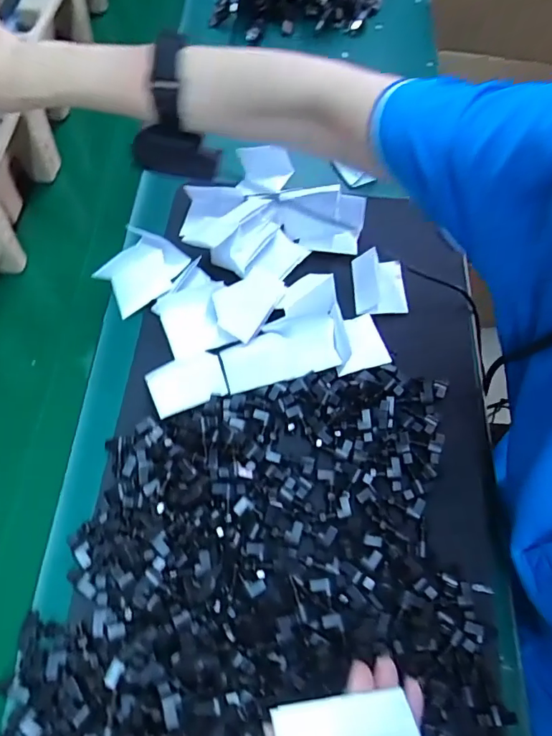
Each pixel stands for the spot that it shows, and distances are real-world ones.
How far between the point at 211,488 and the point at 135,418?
0.284 ft

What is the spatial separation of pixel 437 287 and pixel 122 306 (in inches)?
11.65

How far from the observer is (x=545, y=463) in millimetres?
331

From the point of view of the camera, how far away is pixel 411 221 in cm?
51.8

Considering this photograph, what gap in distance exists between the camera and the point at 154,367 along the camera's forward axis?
44.0 centimetres

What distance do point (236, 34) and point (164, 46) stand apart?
36.3 cm

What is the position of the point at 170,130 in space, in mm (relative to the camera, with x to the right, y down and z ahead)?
(-80, -182, 390)

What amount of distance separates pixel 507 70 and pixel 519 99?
26.18 inches

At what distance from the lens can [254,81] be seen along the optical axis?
36.4cm

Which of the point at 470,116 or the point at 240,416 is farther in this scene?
the point at 240,416

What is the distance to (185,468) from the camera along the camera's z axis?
1.263 ft

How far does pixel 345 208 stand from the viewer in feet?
1.678

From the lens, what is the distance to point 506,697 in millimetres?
340

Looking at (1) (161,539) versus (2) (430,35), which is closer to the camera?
(1) (161,539)

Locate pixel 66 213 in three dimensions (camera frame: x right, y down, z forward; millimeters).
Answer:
(-256, -189, 621)

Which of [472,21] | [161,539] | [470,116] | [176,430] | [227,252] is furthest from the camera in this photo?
[472,21]

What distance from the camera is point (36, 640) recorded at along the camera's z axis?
1.146 ft

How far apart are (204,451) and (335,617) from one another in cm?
15.2

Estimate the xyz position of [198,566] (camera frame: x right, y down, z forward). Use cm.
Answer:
(-5.4, 13.9, 35.6)

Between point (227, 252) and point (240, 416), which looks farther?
point (227, 252)

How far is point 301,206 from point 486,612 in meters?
0.383

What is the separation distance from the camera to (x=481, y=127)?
28.9 cm

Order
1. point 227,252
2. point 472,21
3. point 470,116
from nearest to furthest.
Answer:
point 470,116, point 227,252, point 472,21
